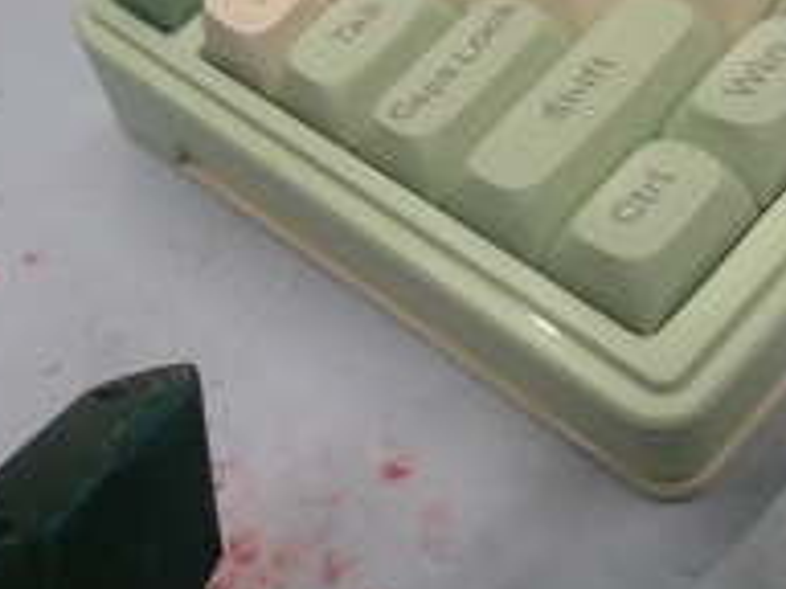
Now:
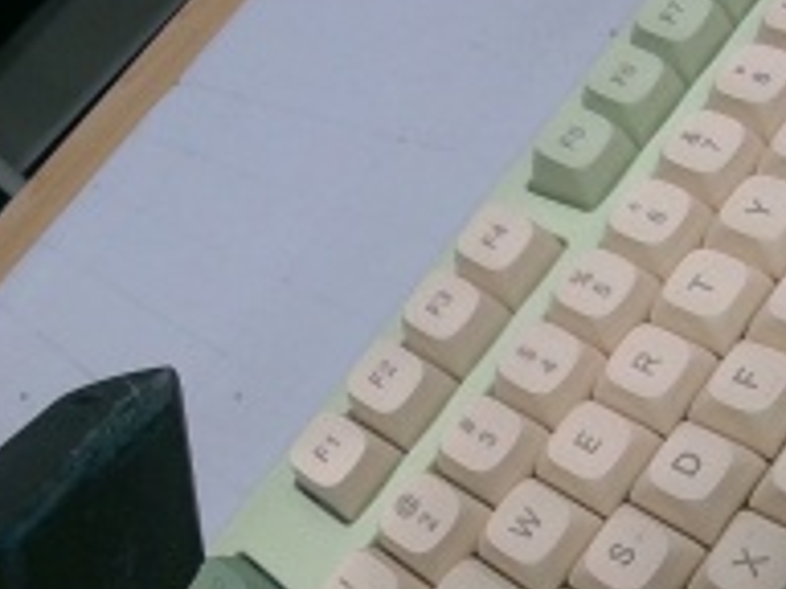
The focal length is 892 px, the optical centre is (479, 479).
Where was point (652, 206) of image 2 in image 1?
out of view
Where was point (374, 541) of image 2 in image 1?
out of view
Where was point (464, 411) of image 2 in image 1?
out of view
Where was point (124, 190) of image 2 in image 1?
out of view
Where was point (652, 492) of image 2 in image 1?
out of view
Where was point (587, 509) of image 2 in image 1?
out of view
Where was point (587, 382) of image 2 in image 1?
out of view
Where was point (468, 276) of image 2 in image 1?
out of view
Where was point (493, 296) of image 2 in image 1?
out of view
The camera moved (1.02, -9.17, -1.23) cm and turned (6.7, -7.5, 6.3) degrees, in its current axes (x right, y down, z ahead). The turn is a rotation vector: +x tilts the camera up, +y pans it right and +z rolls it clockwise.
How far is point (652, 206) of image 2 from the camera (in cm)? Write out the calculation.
Match in image 1: out of view, so can't triangulate
Depth by eye ≈ 17.7 cm
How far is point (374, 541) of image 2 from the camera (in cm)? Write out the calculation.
Match in image 1: out of view, so can't triangulate
Depth by eye ≈ 17.4 cm
